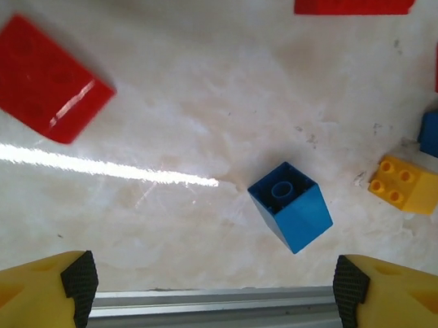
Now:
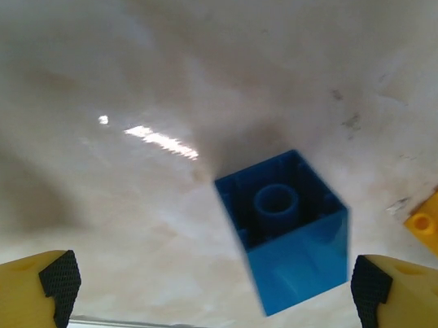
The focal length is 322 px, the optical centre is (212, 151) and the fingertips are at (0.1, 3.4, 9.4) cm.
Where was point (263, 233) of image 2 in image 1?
[280, 206]
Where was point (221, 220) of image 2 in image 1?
[256, 210]
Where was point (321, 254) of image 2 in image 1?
[313, 210]
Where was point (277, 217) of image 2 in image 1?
[284, 197]
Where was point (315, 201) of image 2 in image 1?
[301, 184]
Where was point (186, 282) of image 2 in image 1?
[244, 255]
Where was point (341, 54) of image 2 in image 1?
[294, 110]
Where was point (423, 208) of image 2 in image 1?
[375, 176]
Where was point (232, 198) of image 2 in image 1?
[259, 194]
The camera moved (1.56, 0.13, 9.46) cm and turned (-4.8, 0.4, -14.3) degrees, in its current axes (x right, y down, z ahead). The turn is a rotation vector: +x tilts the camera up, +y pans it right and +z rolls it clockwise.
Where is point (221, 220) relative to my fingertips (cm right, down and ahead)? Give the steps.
In image 1: (256, 210)
Lens distortion: small
Corrected for the turn = (256, 210) rotated by (4.8, -0.4, 14.3) degrees = (241, 191)
Parallax in y = 191 - 220 = -29 px
Pixels from centre = 191 - 151 = 40 px
Depth = (focal length × move down - pixels from centre × move ahead) / parallax = (322 × 0.13 - 40 × 9.46) / (-29) = (41.86 - 378.4) / (-29) = -336.54 / (-29) = 11.6 cm
Right of the camera = (x - centre x) × depth / focal length = (221 - 212) × 11.6 / 322 = 0.3 cm
Down from the camera = (y - centre y) × depth / focal length = (220 - 151) × 11.6 / 322 = 2.5 cm
From the fingertips = (right, down, depth) - fingertips = (0.3, 2.5, 11.6) - (0.1, 3.4, 9.4) = (0.2, -0.9, 2.2) cm
Would closing now pinch that exact spot? no
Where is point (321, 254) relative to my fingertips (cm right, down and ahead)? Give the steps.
In image 1: (313, 210)
Lens distortion: small
Corrected for the turn = (313, 210) rotated by (4.8, -0.4, 14.3) degrees = (295, 205)
Parallax in y = 205 - 254 = -49 px
Pixels from centre = 205 - 151 = 54 px
Depth = (focal length × move down - pixels from centre × move ahead) / parallax = (322 × 0.13 - 54 × 9.46) / (-49) = (41.86 - 510.84) / (-49) = -468.98 / (-49) = 9.6 cm
Right of the camera = (x - centre x) × depth / focal length = (321 - 212) × 9.6 / 322 = 3.2 cm
Down from the camera = (y - centre y) × depth / focal length = (254 - 151) × 9.6 / 322 = 3.1 cm
From the fingertips = (right, down, depth) - fingertips = (3.2, 3.1, 9.6) - (0.1, 3.4, 9.4) = (3.1, -0.3, 0.2) cm
Would closing now pinch that exact spot? maybe
